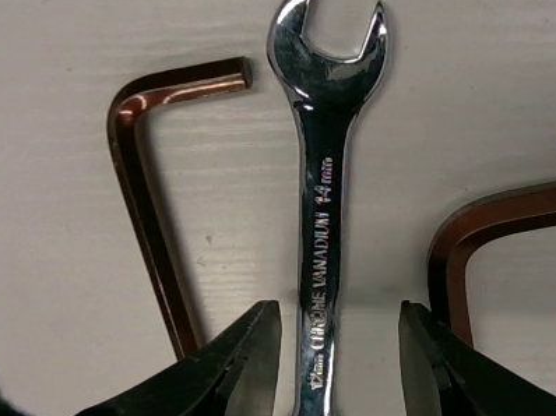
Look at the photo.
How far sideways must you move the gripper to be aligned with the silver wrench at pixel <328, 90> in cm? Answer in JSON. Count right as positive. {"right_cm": -0.2}
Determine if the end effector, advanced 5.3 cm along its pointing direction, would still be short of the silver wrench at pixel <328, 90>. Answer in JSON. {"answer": false}
